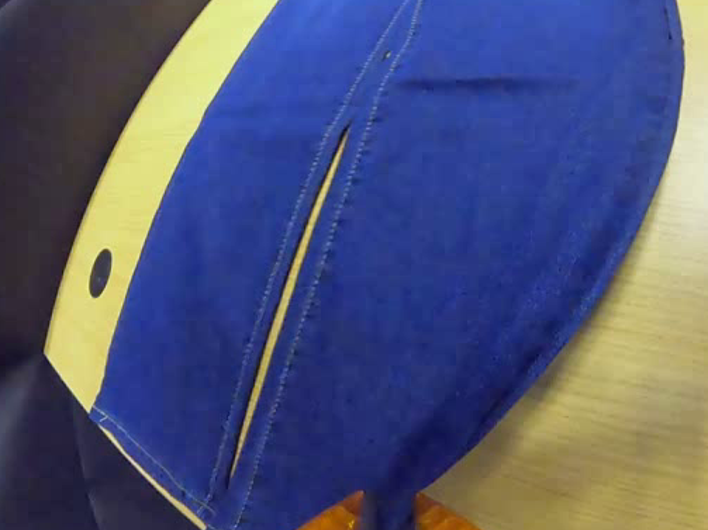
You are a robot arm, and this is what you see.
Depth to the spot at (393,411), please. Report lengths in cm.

Its depth is about 19.0 centimetres.

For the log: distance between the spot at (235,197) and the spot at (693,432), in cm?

Somewhere around 30.6 centimetres.

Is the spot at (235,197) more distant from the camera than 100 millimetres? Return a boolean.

true

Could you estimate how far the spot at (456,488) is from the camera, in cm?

It's about 16.5 centimetres away.

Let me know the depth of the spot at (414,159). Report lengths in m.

I'd say 0.228 metres.

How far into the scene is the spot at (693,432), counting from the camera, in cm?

Estimated at 11.9 centimetres.

